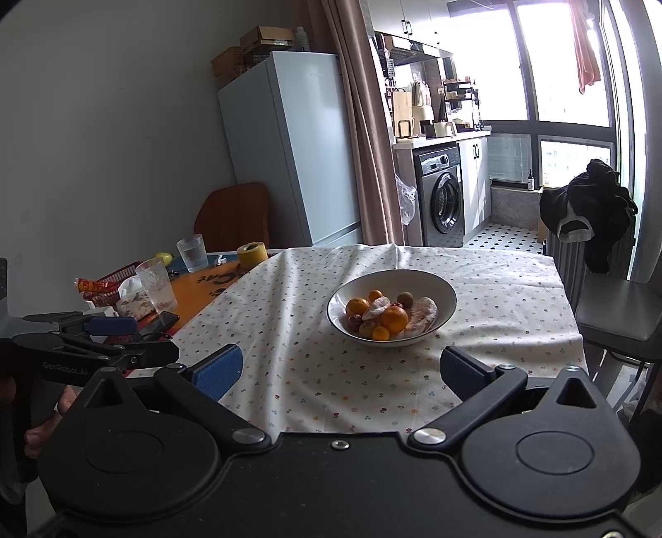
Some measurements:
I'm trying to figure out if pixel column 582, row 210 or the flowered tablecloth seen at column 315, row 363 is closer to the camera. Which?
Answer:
The flowered tablecloth seen at column 315, row 363.
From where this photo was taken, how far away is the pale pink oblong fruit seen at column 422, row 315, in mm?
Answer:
Around 458 mm.
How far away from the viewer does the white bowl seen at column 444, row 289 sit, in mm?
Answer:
Around 494 mm.
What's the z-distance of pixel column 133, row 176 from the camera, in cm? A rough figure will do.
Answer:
Around 118 cm.
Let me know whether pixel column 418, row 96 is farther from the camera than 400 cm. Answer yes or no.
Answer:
No.
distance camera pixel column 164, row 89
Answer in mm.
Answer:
Around 1162 mm.
